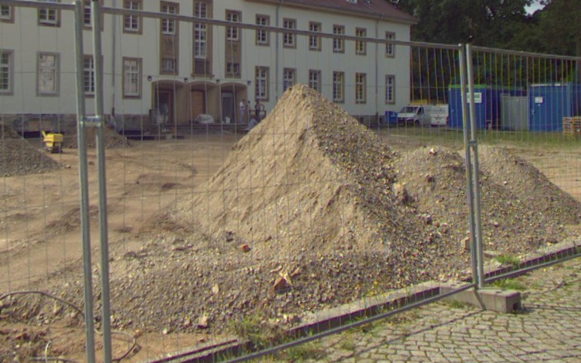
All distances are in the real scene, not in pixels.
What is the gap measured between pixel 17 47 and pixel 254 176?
31.6 metres

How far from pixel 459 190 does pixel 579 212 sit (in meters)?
4.28

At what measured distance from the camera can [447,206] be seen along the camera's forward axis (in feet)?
31.2

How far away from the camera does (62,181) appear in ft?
62.3

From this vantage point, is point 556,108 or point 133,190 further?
point 556,108

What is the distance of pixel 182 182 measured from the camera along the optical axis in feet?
62.9

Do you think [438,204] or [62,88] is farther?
[62,88]

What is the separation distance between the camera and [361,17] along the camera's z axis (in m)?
61.1

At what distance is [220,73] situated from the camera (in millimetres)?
49925

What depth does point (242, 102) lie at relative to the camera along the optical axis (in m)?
50.0

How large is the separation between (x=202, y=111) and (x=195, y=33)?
5315mm

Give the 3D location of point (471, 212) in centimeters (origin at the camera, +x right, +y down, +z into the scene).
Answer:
(219, 33, 932)

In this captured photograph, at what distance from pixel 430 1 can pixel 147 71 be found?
44.8 metres

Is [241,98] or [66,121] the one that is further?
[241,98]

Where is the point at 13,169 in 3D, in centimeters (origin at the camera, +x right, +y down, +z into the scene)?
(-815, -28, 2054)

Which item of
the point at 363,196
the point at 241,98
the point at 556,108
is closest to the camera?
the point at 363,196

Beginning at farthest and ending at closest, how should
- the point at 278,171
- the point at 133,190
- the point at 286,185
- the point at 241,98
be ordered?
the point at 241,98 → the point at 133,190 → the point at 278,171 → the point at 286,185

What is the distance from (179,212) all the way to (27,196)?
478 centimetres

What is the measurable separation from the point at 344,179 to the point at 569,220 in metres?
5.59

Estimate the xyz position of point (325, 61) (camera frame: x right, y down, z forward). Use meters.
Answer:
(2.71, -9.28, 58.07)

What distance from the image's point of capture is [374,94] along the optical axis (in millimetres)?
63064

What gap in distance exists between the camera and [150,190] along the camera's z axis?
17.4 m

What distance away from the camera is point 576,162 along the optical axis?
1167 inches
